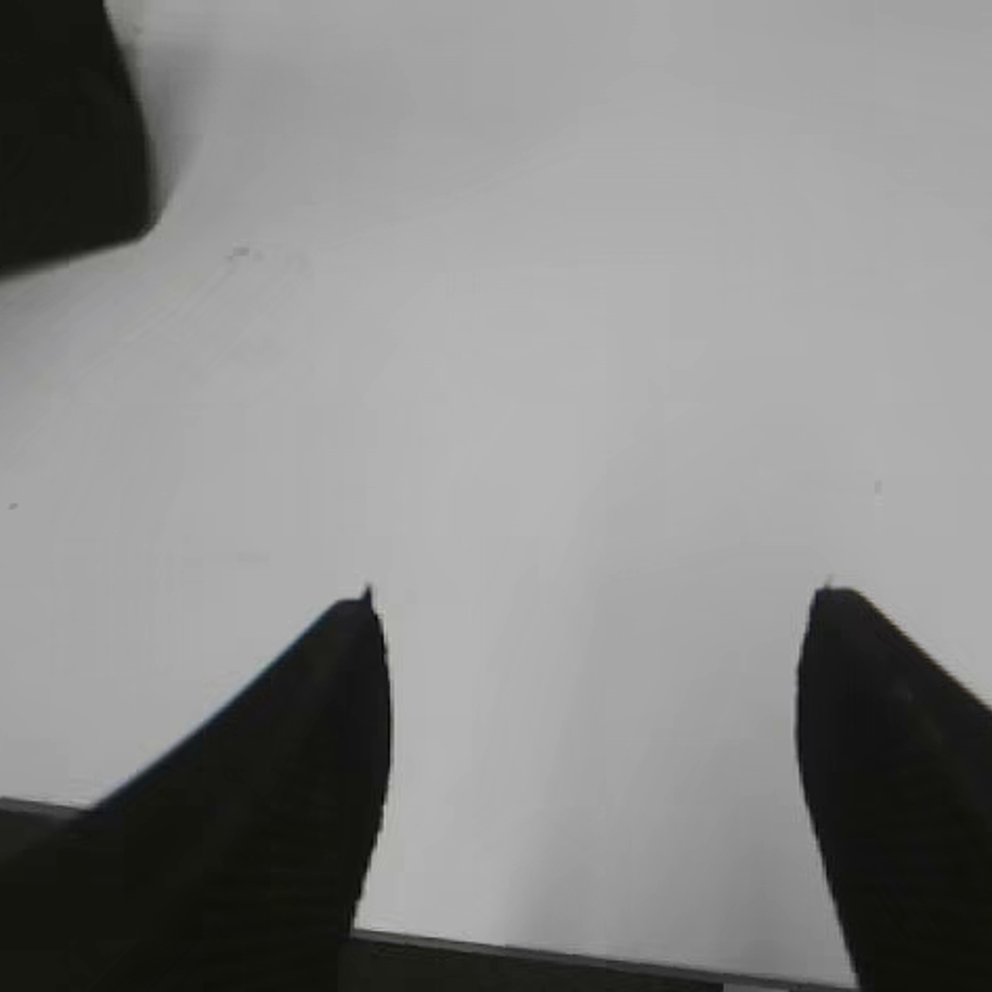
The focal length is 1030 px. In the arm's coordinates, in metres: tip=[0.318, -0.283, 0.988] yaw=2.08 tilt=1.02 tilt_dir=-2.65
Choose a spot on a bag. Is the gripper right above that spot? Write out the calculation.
Bag: at (30, 139)
Going straight down, the gripper lands at: (576, 979)
Gap right in the picture ≈ -0.219 m
Gap up in the picture ≈ 0.301 m
Picture right, in the arm's axes = (cos(yaw), sin(yaw)) = (cos(2.08), sin(2.08)) = (-0.487, 0.873)
Picture up, in the arm's axes = (-sin(yaw), cos(yaw)) = (-0.873, -0.487)
Move = gap right × picture right + gap up × picture up = -0.219 × (-0.487, 0.873) + 0.301 × (-0.873, -0.487) = (-0.156, -0.338) m
New position = tip + move = (0.318, -0.283) + (-0.156, -0.338) = (0.162, -0.621) m
Length of the move = √((-0.156)² + (-0.338)²) = 0.372 m
Lined up (within 0.02 m)? 0.372 ≥ 0.02, so no
